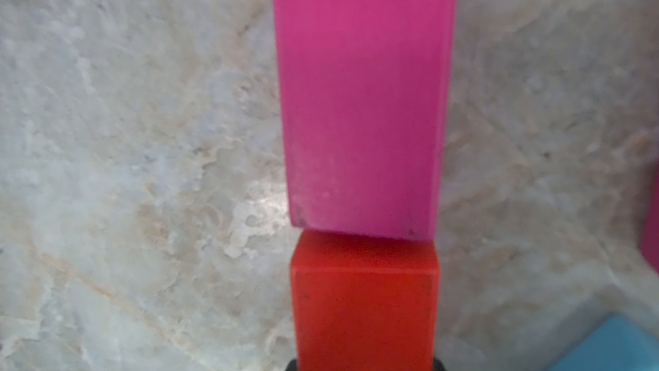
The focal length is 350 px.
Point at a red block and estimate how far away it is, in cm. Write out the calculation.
Location: (363, 343)
Edge pixels: (297, 352), (431, 364)
Apparent span = sqrt((431 - 297)**2 + (364 - 352)**2) = 135 px
True span ~ 2.9 cm
Distance = focal length * true span / apparent span = 350 * 2.9 / 135 = 7.5 cm
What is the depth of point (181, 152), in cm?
8.5
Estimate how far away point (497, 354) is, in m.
0.091
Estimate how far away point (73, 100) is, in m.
0.085
